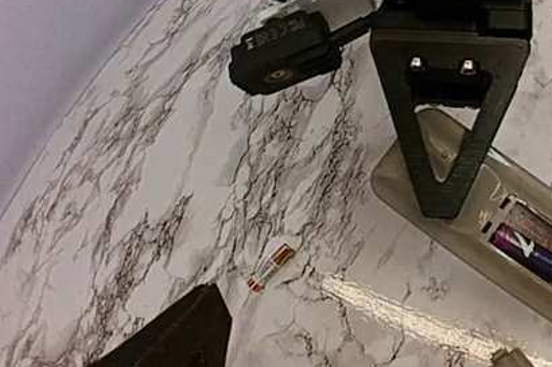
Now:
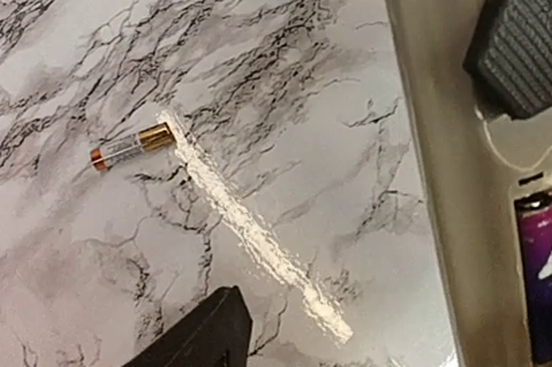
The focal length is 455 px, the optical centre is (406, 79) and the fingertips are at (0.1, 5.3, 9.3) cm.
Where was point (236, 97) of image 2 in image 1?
[321, 208]
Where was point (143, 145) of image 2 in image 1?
[277, 263]
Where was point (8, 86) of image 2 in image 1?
[179, 274]
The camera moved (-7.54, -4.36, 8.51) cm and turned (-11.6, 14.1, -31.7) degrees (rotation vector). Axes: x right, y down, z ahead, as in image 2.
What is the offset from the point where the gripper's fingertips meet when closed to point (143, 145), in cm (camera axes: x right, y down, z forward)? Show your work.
In image 1: (277, 263)
Lens distortion: noticeable, but triangulation still works here
With the camera's turn undone = (277, 263) rotated by (11.6, -14.1, 31.7) degrees = (96, 50)
Parallax in y = 50 - 145 = -95 px
Pixels from centre = 50 - 79 = -29 px
Depth = (focal length * move down - pixels from centre * move ahead) / parallax = (455 * (-4.36) - (-29) * 8.51) / (-95) = (-1983.8 - (-246.79)) / (-95) = -1737.01 / (-95) = 18.3 cm
Right of the camera ≈ -12.1 cm
Down from the camera ≈ 3.0 cm
Offset = (right, down, depth) - fingertips = (-12.1, 3.0, 18.3) - (0.1, 5.3, 9.3) = (-12.2, -2.3, 9.0) cm
Between the fingers? no
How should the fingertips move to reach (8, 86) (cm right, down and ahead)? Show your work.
In image 1: (179, 274)
Lens distortion: too large to triangulate
Depth ≈ 18.6 cm
Right of the camera ≈ -22.2 cm
Down from the camera ≈ 0.4 cm
Offset = (right, down, depth) - fingertips = (-22.2, 0.4, 18.6) - (0.1, 5.3, 9.3) = (-22.3, -4.9, 9.3) cm
Between the fingers? no
